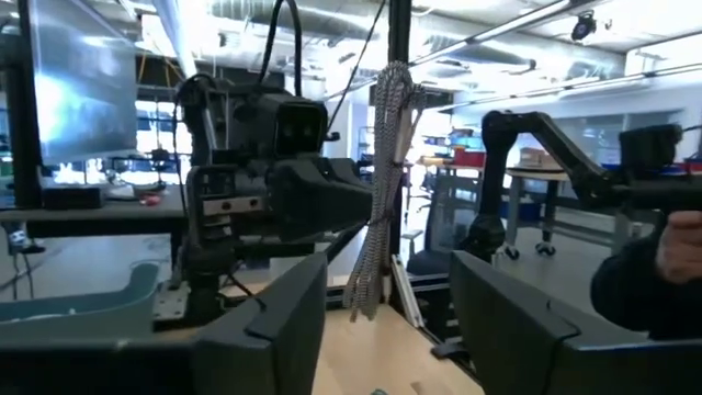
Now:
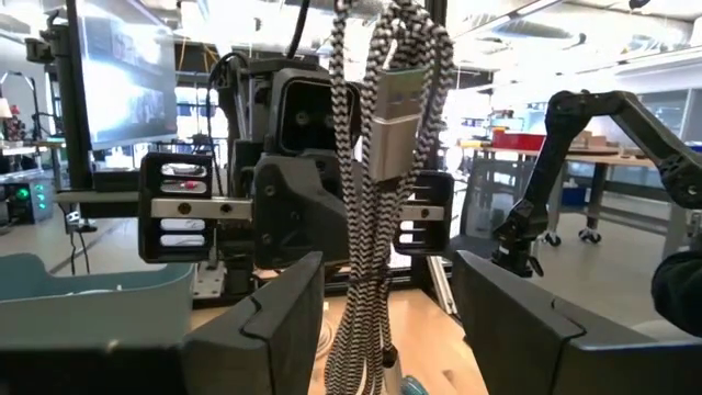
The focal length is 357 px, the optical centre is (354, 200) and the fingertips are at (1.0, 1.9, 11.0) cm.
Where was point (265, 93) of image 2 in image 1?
[237, 112]
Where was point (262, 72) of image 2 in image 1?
[239, 94]
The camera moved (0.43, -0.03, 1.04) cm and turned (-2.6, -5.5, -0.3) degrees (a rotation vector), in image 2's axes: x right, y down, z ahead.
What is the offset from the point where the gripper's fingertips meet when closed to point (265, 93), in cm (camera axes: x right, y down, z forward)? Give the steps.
Match in image 1: (237, 112)
Lens distortion: small
Without the rotation = (237, 112) rotated by (2.6, 5.5, 0.3) degrees = (273, 97)
Disparity in x = 273 − 265 = 8 px, too small to triangulate
Depth ≈ 26.5 cm
Right of the camera = (x − centre x) × depth / focal length = (265 − 354) × 26.5 / 357 = -6.6 cm
Down from the camera = (y − centre y) × depth / focal length = (93 − 200) × 26.5 / 357 = -7.9 cm
From the fingertips = (right, down, depth) − fingertips = (-6.6, -7.9, 26.5) − (1.0, 1.9, 11.0) = (-7.6, -9.8, 15.5) cm
Between the fingers? no
